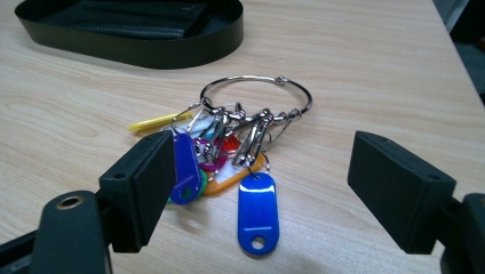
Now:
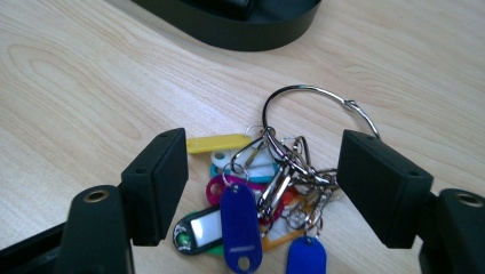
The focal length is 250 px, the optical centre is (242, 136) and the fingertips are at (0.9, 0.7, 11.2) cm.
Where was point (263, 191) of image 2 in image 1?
[207, 143]
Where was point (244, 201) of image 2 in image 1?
[183, 144]
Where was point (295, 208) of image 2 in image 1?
[238, 151]
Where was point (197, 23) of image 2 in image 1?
[144, 52]
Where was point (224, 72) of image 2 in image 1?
[171, 82]
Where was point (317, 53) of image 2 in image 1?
[248, 58]
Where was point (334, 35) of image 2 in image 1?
[262, 46]
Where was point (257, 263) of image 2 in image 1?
[198, 189]
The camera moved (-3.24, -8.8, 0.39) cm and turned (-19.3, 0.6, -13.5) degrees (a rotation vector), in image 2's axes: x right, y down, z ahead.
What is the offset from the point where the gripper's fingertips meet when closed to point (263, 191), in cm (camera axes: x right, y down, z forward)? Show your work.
Match in image 1: (207, 143)
Lens distortion: small
Without the rotation = (207, 143) rotated by (19.3, -0.6, 13.5) degrees = (212, 48)
Parallax in y = 48 - 191 = -143 px
Pixels from centre = 48 - 136 = -88 px
Depth = (focal length * move down - pixels from centre * move ahead) / parallax = (250 * (-8.8) - (-88) * 0.39) / (-143) = (-2200 - (-34.32)) / (-143) = -2165.68 / (-143) = 15.1 cm
Right of the camera = (x - centre x) * depth / focal length = (263 - 242) * 15.1 / 250 = 1.3 cm
Down from the camera = (y - centre y) * depth / focal length = (191 - 136) * 15.1 / 250 = 3.3 cm
From the fingertips = (right, down, depth) - fingertips = (1.3, 3.3, 15.1) - (0.9, 0.7, 11.2) = (0.4, 2.6, 3.9) cm
Between the fingers? no
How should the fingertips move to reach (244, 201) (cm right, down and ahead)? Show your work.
Match in image 1: (183, 144)
Lens distortion: small
Without the rotation = (183, 144) rotated by (19.3, -0.6, 13.5) degrees = (187, 42)
Parallax in y = 42 - 201 = -159 px
Pixels from centre = 42 - 136 = -94 px
Depth = (focal length * move down - pixels from centre * move ahead) / parallax = (250 * (-8.8) - (-94) * 0.39) / (-159) = (-2200 - (-36.66)) / (-159) = -2163.34 / (-159) = 13.6 cm
Right of the camera = (x - centre x) * depth / focal length = (244 - 242) * 13.6 / 250 = 0.1 cm
Down from the camera = (y - centre y) * depth / focal length = (201 - 136) * 13.6 / 250 = 3.5 cm
From the fingertips = (right, down, depth) - fingertips = (0.1, 3.5, 13.6) - (0.9, 0.7, 11.2) = (-0.8, 2.8, 2.4) cm
Between the fingers? no
